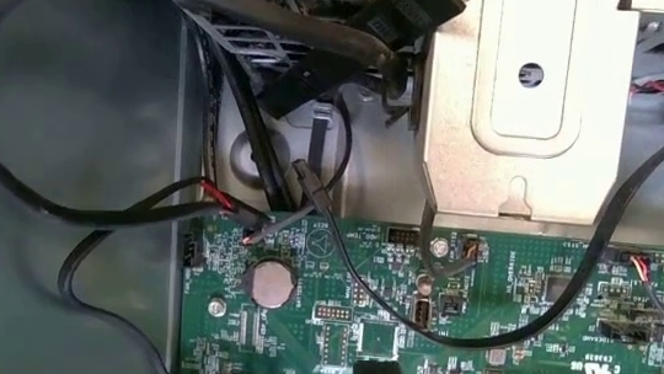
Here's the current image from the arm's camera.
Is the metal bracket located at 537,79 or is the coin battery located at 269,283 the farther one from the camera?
the coin battery
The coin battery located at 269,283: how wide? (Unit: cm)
~2.2 cm
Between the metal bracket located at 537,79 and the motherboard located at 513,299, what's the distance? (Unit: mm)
~111 mm
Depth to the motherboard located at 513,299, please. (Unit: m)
~0.207 m
